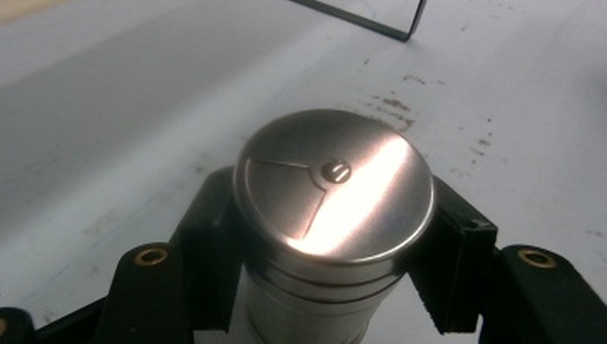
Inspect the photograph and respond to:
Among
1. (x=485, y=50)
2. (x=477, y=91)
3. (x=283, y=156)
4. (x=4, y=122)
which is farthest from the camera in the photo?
(x=485, y=50)

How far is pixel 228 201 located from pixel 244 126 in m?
0.133

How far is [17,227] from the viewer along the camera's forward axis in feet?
0.488

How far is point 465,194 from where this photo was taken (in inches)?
7.30

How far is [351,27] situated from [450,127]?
122 mm

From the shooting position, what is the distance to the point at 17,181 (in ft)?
0.540

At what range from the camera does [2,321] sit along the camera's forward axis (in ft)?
0.178

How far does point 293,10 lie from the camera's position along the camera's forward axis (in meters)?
0.300

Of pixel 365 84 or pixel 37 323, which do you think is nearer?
pixel 37 323

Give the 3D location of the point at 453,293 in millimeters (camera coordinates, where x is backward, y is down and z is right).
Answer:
(-67, 22, 27)

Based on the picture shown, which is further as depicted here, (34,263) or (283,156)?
(34,263)

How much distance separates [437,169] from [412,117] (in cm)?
4.2

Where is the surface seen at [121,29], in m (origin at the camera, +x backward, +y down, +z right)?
(-0.260, -0.105, -0.133)

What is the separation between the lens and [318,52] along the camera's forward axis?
0.261 m

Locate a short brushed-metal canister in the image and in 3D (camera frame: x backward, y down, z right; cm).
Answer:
(335, 182), at (-6.4, 0.2, 0.5)

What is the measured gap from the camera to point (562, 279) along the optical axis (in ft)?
0.193

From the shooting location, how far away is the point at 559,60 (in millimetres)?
282

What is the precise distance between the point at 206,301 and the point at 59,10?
29.9 centimetres
